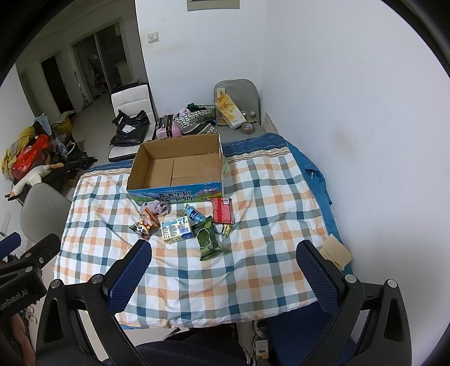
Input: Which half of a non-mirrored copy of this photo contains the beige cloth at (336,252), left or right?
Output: right
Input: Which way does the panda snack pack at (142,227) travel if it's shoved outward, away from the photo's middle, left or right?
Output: left
